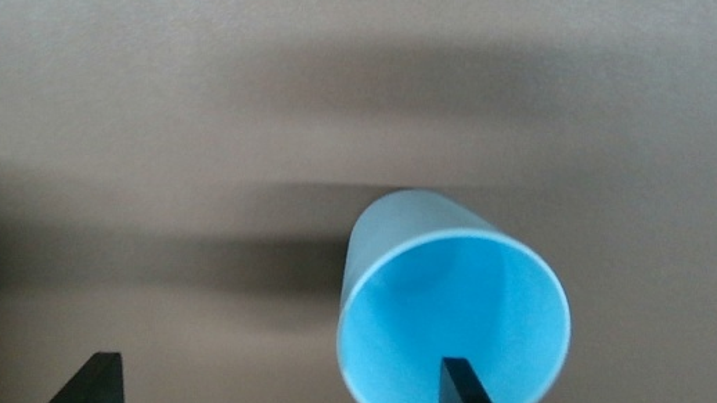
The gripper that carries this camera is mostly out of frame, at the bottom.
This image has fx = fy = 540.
Input: Along the gripper's forward direction, how far do the fingertips have left to the pale blue cup, in centimetres? Use a full sentence.
Output: Counting only the direction the gripper points, the pale blue cup is ahead of the jaw tips by 9.0 cm.
Input: Which way should I jog the tool to line it up with the pale blue cup, left or right? Use a full sentence.
Output: Aligning the TCP with the pale blue cup requires a shift to the right.
Input: Up or down, and how much, to bring the fingers in line with the pale blue cup in the wrist camera picture, in centimetres? Use a full sentence.
Output: The TCP, moving up or down in the tool frame to center on the pale blue cup, needs to go 0.5 cm up.
